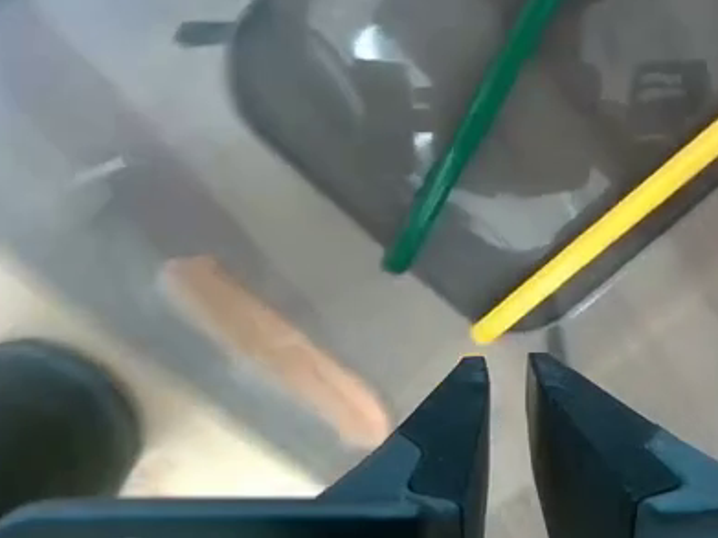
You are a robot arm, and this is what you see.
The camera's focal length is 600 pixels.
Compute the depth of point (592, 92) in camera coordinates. 5.7 inches.
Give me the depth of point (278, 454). 8.6 inches.
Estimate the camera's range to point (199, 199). 7.3 inches.
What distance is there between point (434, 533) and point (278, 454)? 7.6 inches.
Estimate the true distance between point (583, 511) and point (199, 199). 5.8 inches.
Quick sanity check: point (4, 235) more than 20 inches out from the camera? No.
